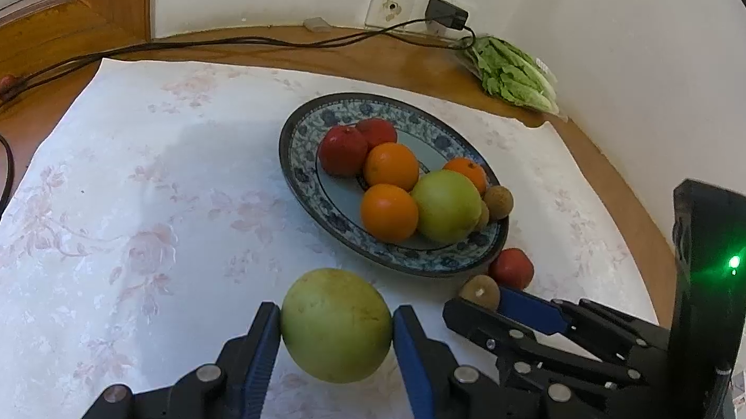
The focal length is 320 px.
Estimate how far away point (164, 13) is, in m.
0.291
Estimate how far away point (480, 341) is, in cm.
13.9
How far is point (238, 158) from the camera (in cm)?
20.9
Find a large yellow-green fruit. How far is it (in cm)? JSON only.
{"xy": [334, 336], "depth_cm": 10.4}
